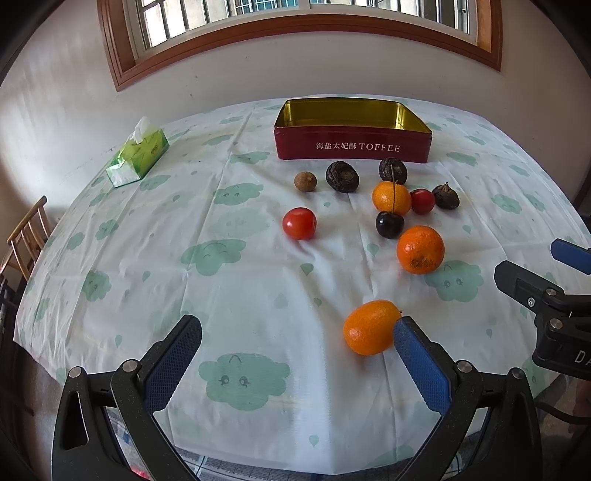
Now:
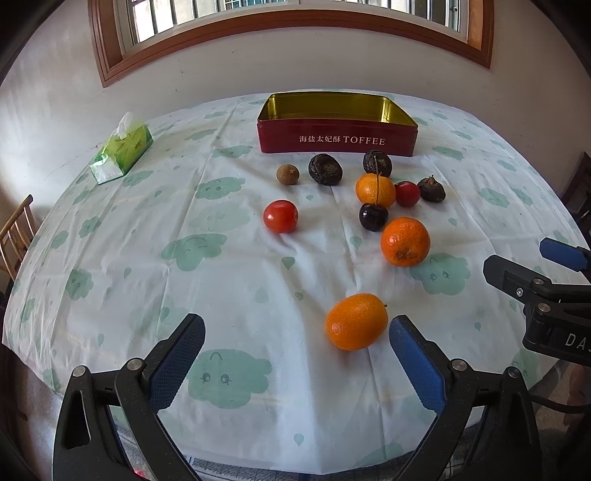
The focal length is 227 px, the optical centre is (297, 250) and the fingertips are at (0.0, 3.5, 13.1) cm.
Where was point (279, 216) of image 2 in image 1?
[297, 223]
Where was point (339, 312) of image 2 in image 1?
[357, 318]
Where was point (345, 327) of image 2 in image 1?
[362, 332]
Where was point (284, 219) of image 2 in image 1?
[303, 226]
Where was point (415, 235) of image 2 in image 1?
[430, 243]
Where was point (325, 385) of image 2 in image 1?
[341, 389]
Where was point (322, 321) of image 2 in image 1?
[340, 327]
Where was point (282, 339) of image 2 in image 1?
[301, 344]
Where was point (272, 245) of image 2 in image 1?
[292, 252]
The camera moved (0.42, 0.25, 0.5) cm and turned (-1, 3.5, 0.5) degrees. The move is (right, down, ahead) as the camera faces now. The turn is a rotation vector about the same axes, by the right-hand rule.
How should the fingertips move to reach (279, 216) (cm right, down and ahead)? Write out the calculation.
Same point in image 1: (297, 223)
Lens distortion: small
Without the rotation = (297, 223) rotated by (1, -3.5, -0.5) degrees = (283, 219)
Shift in x = 283 - 279 = 4 px, too small to triangulate
Estimated depth ≈ 19.4 cm
Right of the camera = (x - centre x) * depth / focal length = (279 - 297) * 19.4 / 227 = -1.5 cm
Down from the camera = (y - centre y) * depth / focal length = (216 - 250) * 19.4 / 227 = -2.9 cm
From the fingertips = (right, down, depth) - fingertips = (-1.5, -2.9, 19.4) - (0.0, 3.5, 13.1) = (-1.5, -6.4, 6.3) cm
Would the fingertips close on that exact spot? no
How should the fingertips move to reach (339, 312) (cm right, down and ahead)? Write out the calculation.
Same point in image 1: (357, 318)
Lens distortion: small
Without the rotation = (357, 318) rotated by (1, -3.5, -0.5) degrees = (343, 312)
Shift in x = 343 - 339 = 4 px, too small to triangulate
Estimated depth ≈ 13.6 cm
Right of the camera = (x - centre x) * depth / focal length = (339 - 297) * 13.6 / 227 = 2.5 cm
Down from the camera = (y - centre y) * depth / focal length = (312 - 250) * 13.6 / 227 = 3.7 cm
From the fingertips = (right, down, depth) - fingertips = (2.5, 3.7, 13.6) - (0.0, 3.5, 13.1) = (2.5, 0.2, 0.5) cm
Would the fingertips close on that exact spot? maybe
